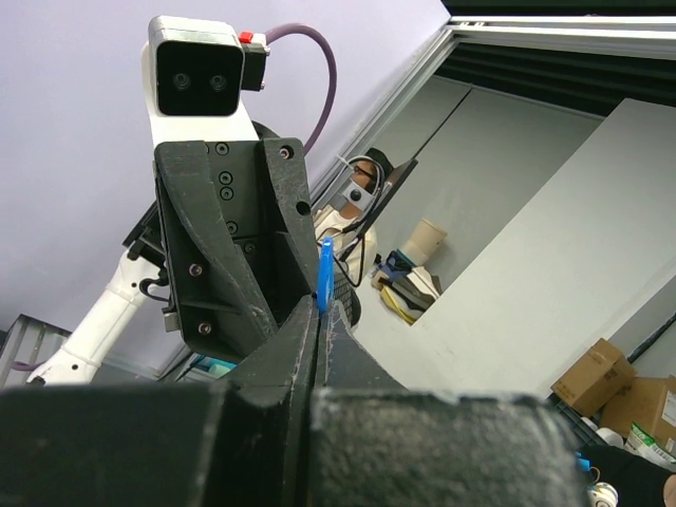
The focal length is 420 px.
1. How much distance separates the camera from the spot at (x=453, y=129) in m? Format: JSON
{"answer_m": 3.75}
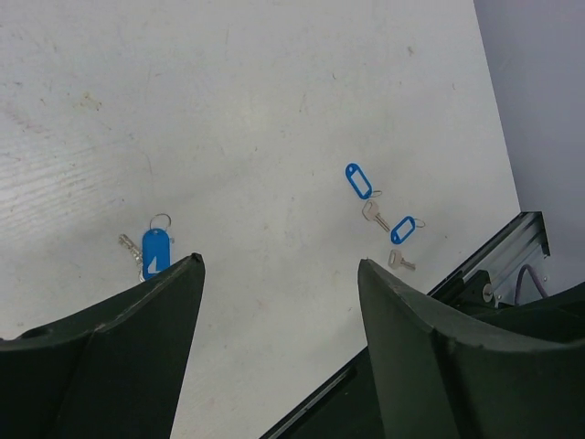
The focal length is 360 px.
2. How much distance separates the camera from the spot at (x=274, y=209) in m? Format: JSON
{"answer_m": 0.37}
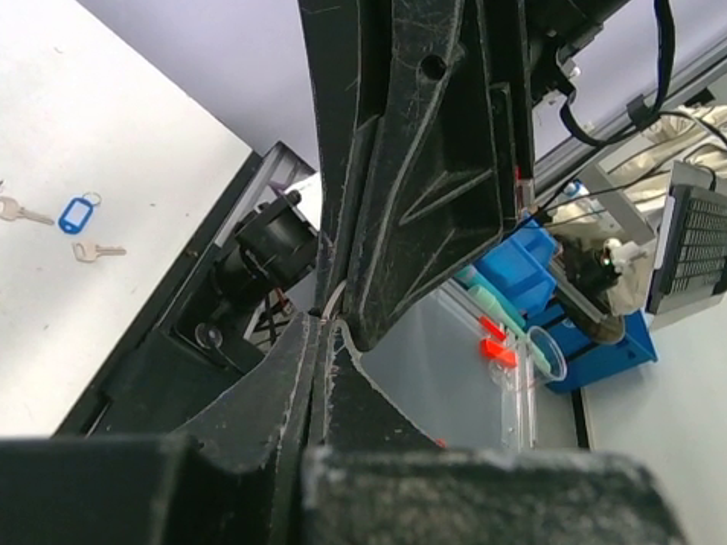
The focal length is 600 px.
3. How much distance separates the camera from the spot at (x=255, y=148) in m? Format: JSON
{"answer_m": 0.89}
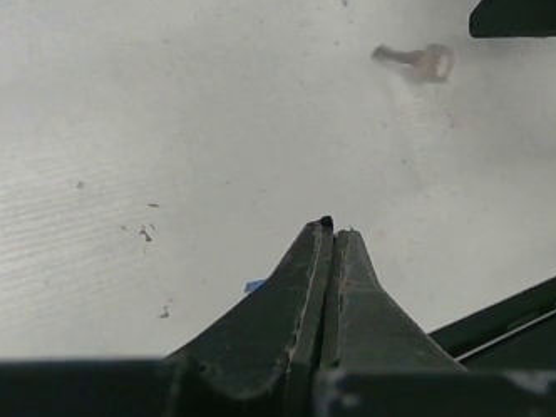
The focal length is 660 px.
4. How much distance separates the camera from the spot at (x=270, y=302) in m? Format: JSON
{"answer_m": 0.10}
